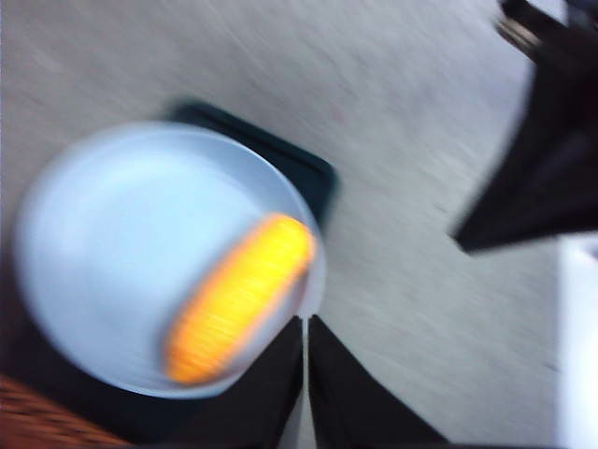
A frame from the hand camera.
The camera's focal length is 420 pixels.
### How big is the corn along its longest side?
0.141 metres

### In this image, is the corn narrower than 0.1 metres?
yes

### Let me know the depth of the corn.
0.294 metres

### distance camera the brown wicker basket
0.218 metres

